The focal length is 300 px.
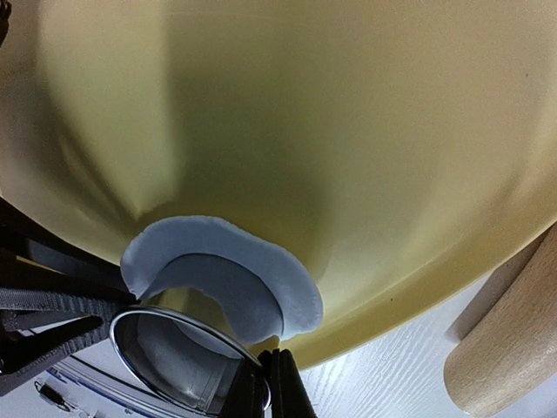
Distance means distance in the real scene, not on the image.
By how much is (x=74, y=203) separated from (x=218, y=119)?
87 mm

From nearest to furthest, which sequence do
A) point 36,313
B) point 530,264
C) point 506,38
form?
point 506,38
point 530,264
point 36,313

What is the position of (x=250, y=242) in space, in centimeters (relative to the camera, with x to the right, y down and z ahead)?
(-0.7, 1.0, 9.6)

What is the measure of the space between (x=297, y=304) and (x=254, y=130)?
0.061 meters

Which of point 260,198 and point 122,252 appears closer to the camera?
point 260,198

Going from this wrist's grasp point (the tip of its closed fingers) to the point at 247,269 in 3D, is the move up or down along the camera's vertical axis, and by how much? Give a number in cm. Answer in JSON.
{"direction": "up", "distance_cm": 3.1}

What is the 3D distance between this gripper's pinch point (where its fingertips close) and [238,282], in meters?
0.030

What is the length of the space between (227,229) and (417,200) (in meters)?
0.060

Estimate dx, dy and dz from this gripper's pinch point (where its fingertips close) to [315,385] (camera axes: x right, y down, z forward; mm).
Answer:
(24, 57, 68)

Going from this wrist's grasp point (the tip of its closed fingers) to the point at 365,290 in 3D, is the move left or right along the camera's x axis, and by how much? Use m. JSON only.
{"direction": "right", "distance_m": 0.034}

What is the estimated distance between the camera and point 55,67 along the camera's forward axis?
84 mm

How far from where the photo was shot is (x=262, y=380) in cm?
7.5

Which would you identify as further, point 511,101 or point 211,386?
point 211,386

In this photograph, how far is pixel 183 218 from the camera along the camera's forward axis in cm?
9.8

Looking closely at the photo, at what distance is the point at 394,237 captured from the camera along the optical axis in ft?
0.305

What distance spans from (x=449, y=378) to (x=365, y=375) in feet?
0.182

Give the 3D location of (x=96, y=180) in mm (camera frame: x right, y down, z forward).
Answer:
(-72, -12, 109)

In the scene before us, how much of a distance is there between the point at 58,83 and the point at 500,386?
0.204 m

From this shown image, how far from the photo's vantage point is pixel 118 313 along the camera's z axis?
0.087 m

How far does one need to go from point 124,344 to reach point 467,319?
0.144m

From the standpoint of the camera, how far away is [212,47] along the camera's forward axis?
0.073 metres

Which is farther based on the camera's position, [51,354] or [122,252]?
[122,252]

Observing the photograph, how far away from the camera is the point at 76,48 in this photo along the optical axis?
78 millimetres

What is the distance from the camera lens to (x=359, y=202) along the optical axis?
89mm

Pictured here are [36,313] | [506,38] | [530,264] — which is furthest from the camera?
[36,313]

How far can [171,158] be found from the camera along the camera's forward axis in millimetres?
95

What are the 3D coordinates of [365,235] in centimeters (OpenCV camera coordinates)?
(3.0, 0.8, 9.5)
